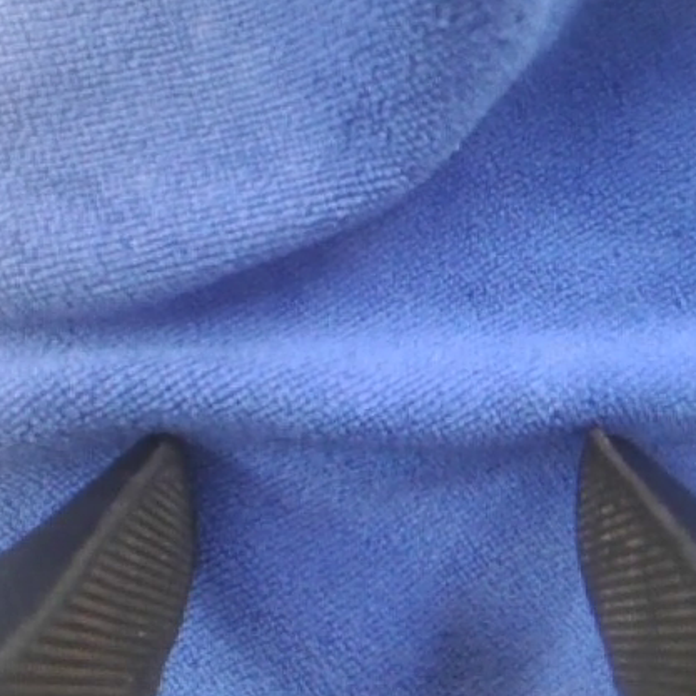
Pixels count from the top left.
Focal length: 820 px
Find the left/right offset of the blue towel at <498, 196> relative to the tips of the gripper.
Answer:
1.8 centimetres to the right.
What is the forward (approach-axis) distance from the jaw tips to the blue towel at <498, 196>?
Answer:
2.1 centimetres.
